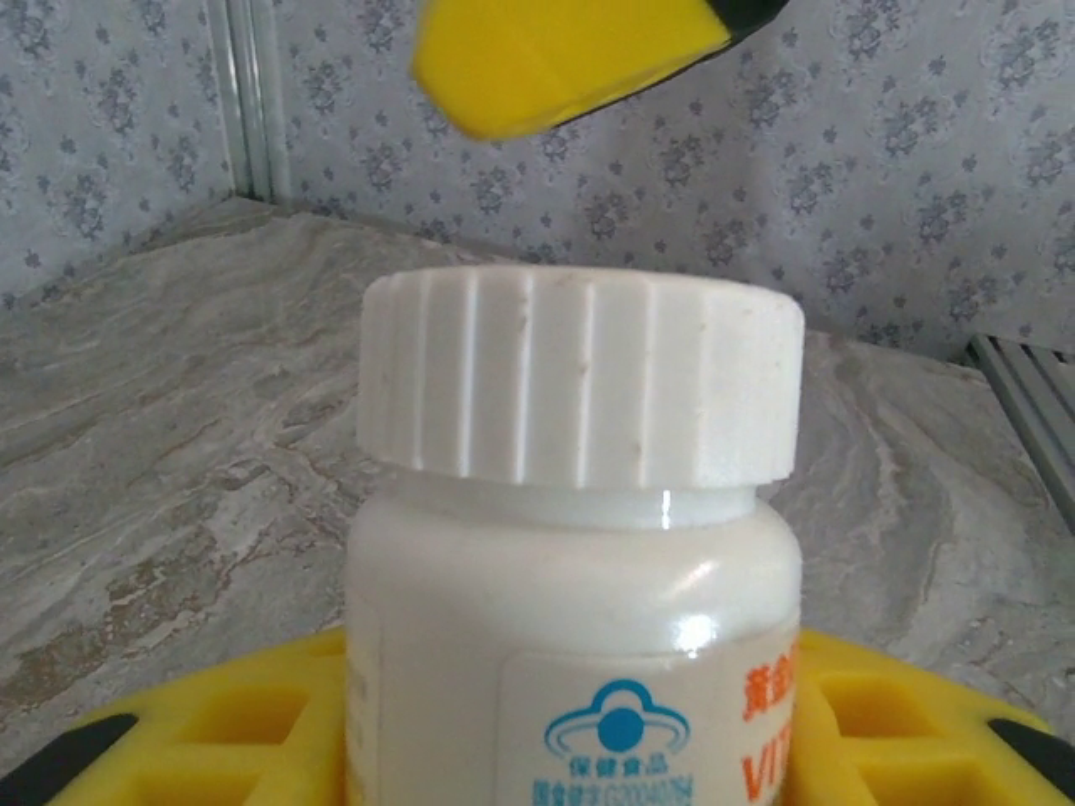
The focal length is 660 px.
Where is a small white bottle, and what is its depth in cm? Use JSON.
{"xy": [573, 571], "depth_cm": 4.6}
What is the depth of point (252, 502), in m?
0.342
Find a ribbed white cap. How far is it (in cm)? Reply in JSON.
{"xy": [602, 378], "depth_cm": 4.5}
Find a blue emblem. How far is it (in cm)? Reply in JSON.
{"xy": [635, 717], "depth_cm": 4.6}
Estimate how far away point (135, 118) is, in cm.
53.0
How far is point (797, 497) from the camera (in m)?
0.404
